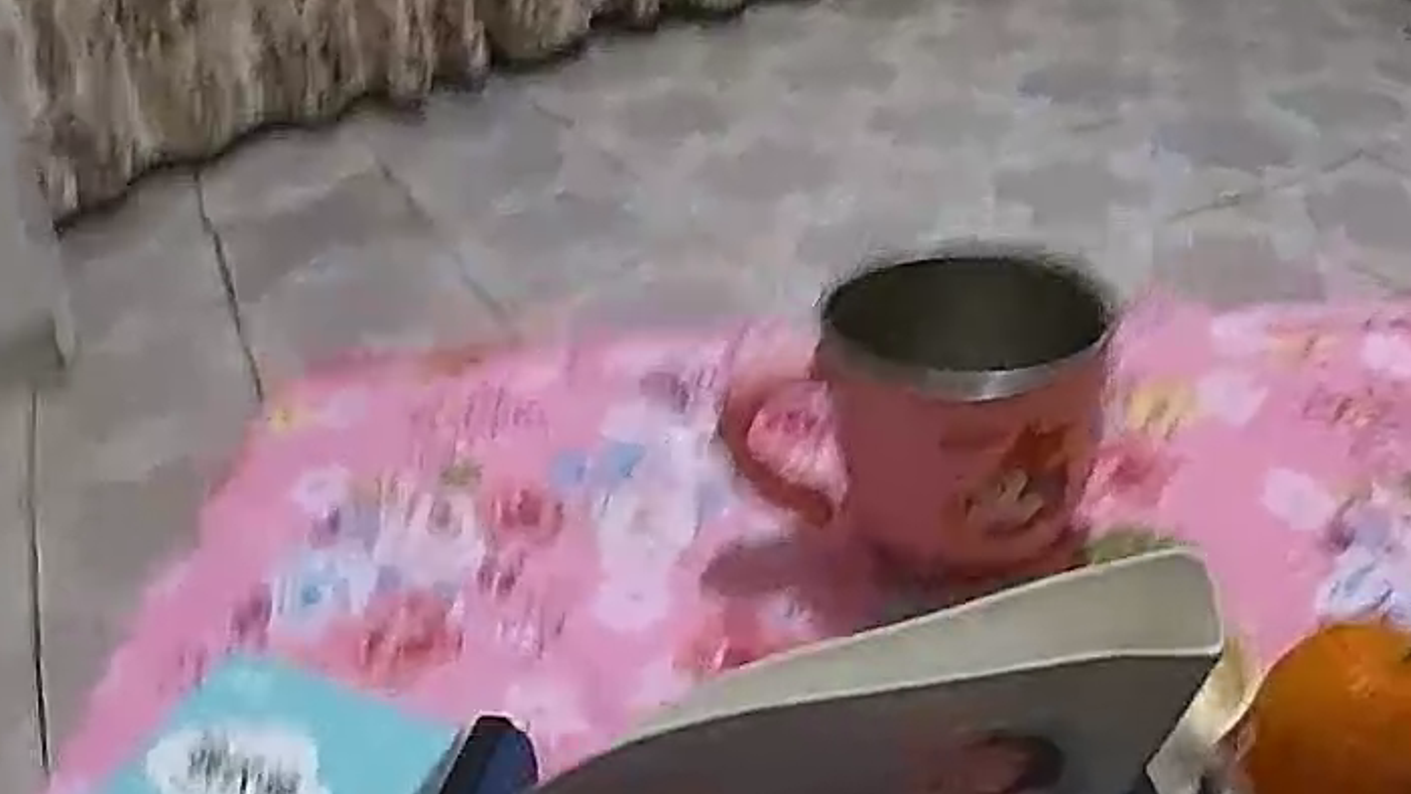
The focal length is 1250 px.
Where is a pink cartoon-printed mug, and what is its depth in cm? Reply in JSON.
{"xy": [972, 476], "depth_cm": 30.6}
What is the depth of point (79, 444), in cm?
132.4
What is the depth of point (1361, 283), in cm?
139.2
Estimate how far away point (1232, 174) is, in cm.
166.3
